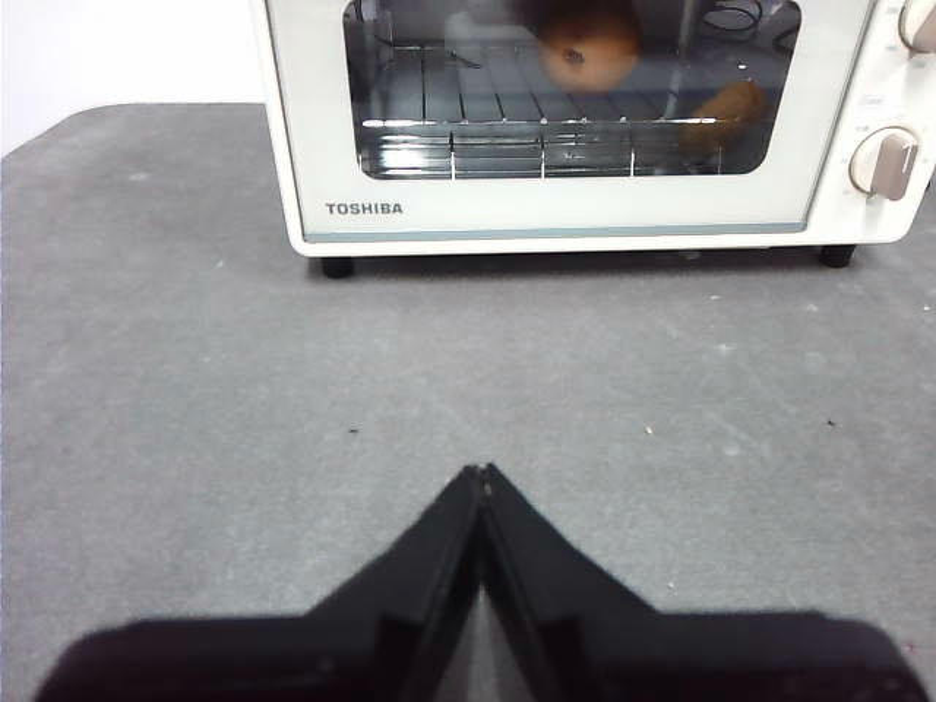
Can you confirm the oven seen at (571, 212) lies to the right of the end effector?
Yes.

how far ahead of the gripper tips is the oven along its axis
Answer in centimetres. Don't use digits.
Twenty-eight centimetres.

